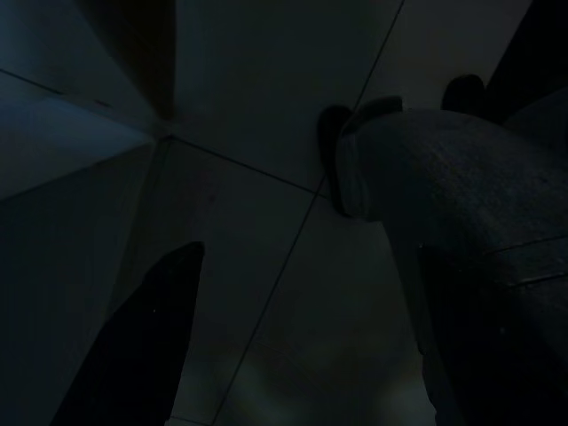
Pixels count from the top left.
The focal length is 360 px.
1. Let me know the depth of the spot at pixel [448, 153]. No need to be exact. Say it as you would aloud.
seventeen centimetres
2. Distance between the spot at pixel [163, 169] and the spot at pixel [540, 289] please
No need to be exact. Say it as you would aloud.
fifty-five centimetres
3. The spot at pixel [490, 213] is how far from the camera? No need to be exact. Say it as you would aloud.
thirteen centimetres
